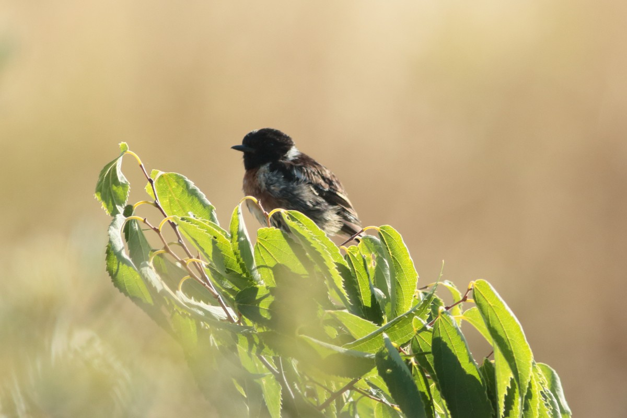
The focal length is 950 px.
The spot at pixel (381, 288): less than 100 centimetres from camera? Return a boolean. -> True
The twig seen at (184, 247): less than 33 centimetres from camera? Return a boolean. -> False
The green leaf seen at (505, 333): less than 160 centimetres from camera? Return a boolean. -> True
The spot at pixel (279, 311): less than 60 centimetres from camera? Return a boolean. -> False
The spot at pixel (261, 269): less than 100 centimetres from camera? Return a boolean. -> True
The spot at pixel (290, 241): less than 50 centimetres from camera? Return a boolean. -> False
